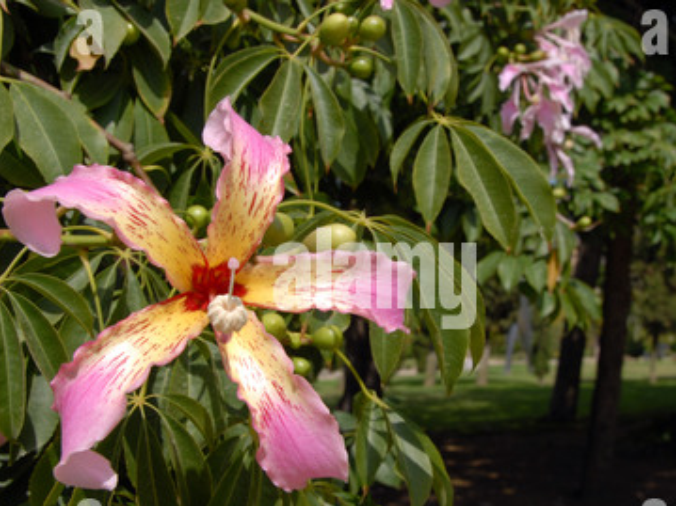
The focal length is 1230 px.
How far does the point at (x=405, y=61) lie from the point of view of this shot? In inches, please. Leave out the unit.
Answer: 20.6
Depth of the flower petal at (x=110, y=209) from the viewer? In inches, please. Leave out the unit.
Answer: 15.2
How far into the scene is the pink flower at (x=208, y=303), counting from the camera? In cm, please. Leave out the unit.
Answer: 40.3
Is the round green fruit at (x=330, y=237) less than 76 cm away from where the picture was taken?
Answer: yes
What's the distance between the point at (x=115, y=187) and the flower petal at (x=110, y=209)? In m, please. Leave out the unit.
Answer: 0.010
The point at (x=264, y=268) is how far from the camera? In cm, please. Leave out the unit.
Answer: 40.7
